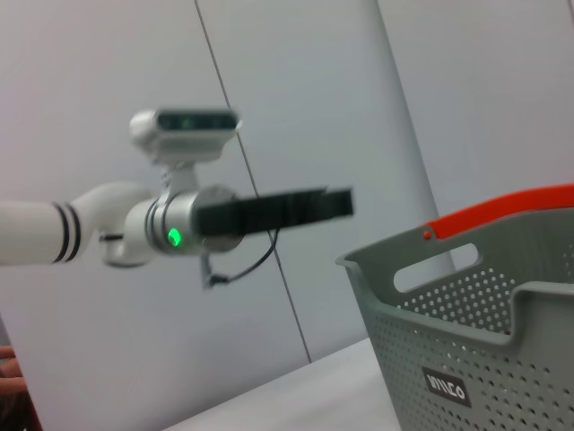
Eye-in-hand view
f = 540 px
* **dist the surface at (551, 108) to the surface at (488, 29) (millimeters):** 136
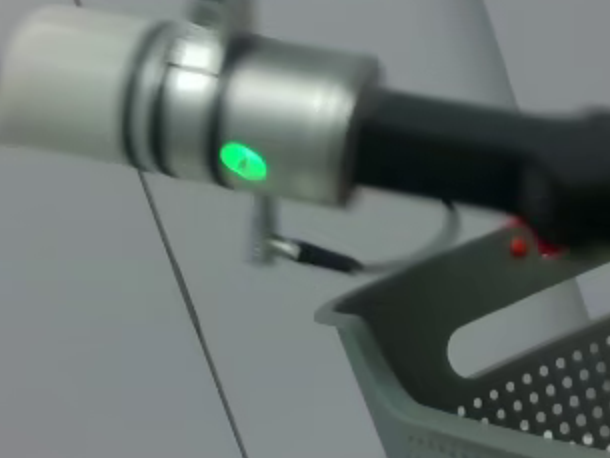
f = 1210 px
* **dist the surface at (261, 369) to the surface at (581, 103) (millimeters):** 293
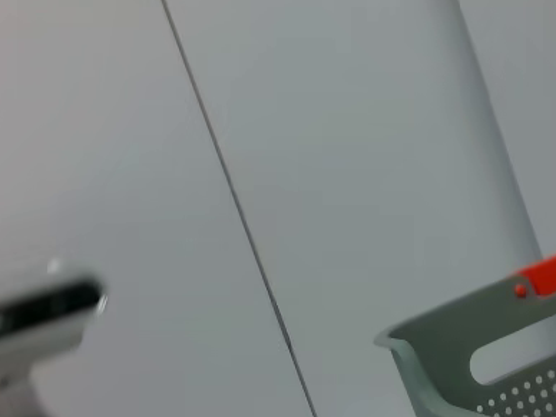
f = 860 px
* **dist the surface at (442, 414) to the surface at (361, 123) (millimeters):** 474
